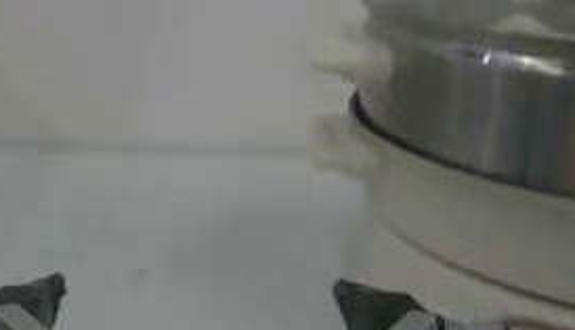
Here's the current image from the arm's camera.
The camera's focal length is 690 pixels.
1. Is point [78, 91] nearer the camera than point [443, 169], or is it the reverse?
point [443, 169]
2. Depth of point [385, 125] from the viewer?
406mm
3. From where this photo was taken, how far away is point [24, 257]?
551mm
4. If you measured straight from point [385, 125] to point [271, 1] with a ruler, what would you get?
382mm
